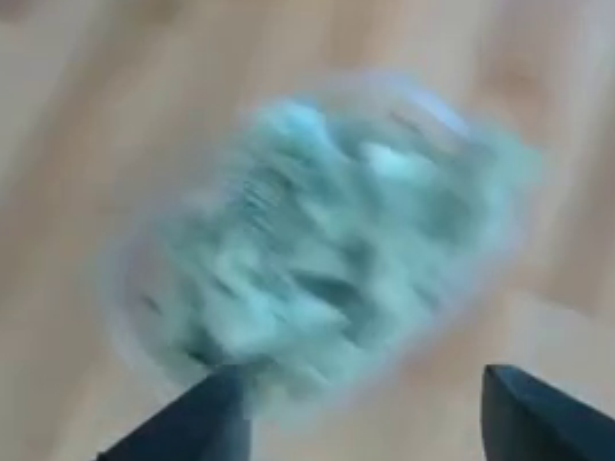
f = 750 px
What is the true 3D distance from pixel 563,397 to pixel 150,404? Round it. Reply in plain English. Straight-line distance, pixel 563,397 to pixel 150,404: 20 cm.
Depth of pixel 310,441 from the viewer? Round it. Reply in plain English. In camera coordinates, pixel 310,441 has a depth of 27 cm.
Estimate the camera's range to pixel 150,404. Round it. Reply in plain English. The distance from the camera to pixel 150,404 is 27 cm.
